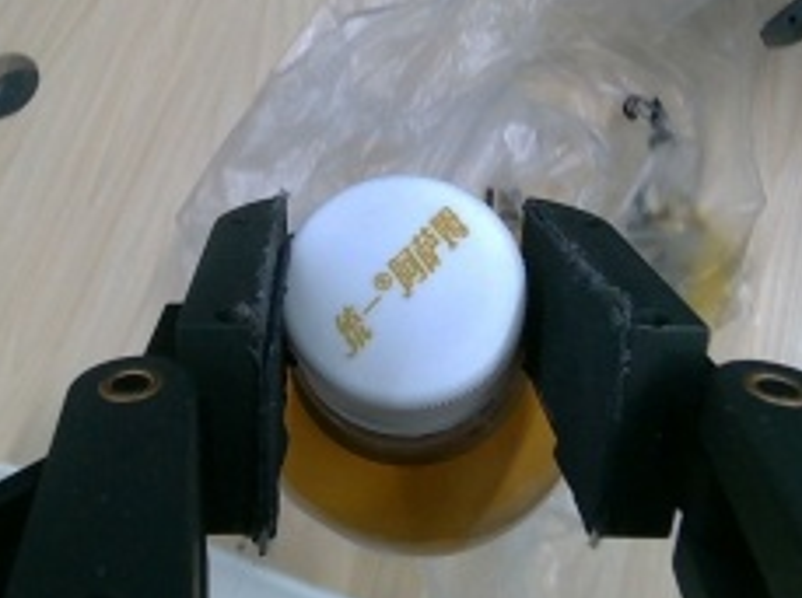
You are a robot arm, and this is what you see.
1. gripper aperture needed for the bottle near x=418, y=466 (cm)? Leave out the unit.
2.6
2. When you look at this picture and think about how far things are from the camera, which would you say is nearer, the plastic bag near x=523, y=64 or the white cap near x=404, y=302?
white cap
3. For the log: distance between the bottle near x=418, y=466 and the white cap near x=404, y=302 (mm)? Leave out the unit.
23
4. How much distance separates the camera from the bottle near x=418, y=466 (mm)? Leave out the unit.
97
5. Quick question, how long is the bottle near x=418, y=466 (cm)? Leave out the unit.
4.8
